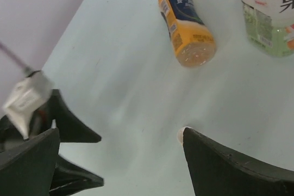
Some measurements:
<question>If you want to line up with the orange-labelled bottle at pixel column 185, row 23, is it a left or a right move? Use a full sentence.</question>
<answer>From the hand's current position, the orange-labelled bottle at pixel column 185, row 23 is to the right.</answer>
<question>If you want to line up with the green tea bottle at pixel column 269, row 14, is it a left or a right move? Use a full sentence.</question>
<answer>From the hand's current position, the green tea bottle at pixel column 269, row 14 is to the right.</answer>
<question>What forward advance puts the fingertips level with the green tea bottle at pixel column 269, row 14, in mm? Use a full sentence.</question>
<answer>The green tea bottle at pixel column 269, row 14 lies ahead of the gripper tips, along the gripper axis, by 158 mm.</answer>
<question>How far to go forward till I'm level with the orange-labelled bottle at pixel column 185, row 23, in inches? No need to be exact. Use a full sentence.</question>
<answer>Along where the gripper points, the separation between its tips and the orange-labelled bottle at pixel column 185, row 23 is 10 in.</answer>
